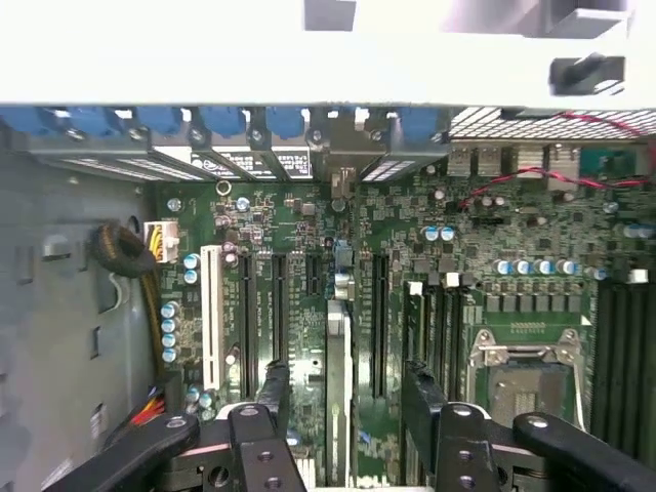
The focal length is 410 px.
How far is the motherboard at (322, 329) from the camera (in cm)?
25.7
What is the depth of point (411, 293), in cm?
23.4
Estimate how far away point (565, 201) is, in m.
0.246
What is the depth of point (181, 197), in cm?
24.4
